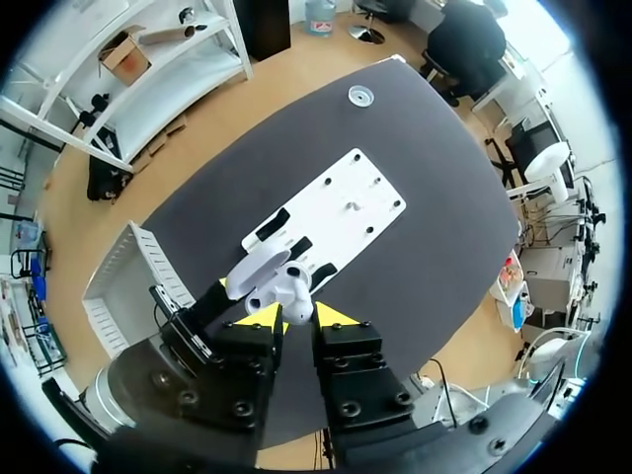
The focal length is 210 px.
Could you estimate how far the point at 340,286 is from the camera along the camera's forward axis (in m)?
0.378

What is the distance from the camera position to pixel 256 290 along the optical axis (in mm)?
131

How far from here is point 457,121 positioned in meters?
0.417

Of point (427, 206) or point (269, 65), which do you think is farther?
point (269, 65)

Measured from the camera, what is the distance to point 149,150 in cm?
112.3

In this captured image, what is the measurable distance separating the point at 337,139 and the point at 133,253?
528 mm

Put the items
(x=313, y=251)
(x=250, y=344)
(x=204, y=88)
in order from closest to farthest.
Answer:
1. (x=250, y=344)
2. (x=313, y=251)
3. (x=204, y=88)

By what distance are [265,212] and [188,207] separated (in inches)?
6.65

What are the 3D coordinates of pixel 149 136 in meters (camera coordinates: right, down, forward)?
(-1.047, -0.637, 1.026)

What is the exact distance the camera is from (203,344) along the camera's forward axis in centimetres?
14.6

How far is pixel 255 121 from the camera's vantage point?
117.5 cm

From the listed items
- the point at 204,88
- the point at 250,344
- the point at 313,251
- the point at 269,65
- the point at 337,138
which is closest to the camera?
the point at 250,344

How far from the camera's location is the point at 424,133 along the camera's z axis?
0.408m

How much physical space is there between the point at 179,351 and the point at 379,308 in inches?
14.10

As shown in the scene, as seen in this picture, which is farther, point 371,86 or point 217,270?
point 371,86

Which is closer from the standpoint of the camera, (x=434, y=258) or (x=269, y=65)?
(x=434, y=258)

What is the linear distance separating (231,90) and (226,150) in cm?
121.6

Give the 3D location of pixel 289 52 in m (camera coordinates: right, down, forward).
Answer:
(-0.112, -1.434, 1.230)

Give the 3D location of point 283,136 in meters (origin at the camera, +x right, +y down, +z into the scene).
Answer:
(-0.041, -0.193, 0.400)

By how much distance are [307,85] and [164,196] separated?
4.015 ft

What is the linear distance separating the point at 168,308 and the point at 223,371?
0.393ft

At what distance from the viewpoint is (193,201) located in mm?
388

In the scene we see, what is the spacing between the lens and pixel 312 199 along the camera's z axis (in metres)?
0.384
